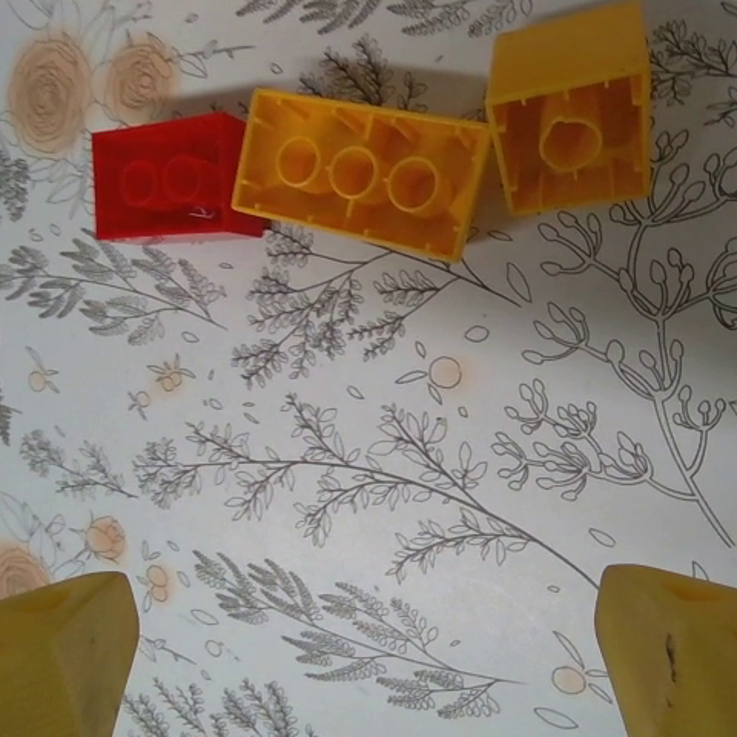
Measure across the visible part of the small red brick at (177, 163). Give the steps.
Physical size: about 3.1 cm
Opposite edges: (175, 119), (181, 234)
Size in the image = sqrt((181 - 175)^2 + (234 - 119)^2) = 115 px
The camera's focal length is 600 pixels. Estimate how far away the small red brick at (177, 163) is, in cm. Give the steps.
Depth = focal length * physical size / size in the image = 600 * 3.1 / 115 = 16.2 cm
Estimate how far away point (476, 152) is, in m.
0.14
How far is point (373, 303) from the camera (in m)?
0.17
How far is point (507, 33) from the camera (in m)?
0.14
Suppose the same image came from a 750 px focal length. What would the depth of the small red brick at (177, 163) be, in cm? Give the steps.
Depth = focal length * physical size / size in the image = 750 * 3.1 / 115 = 20.2 cm
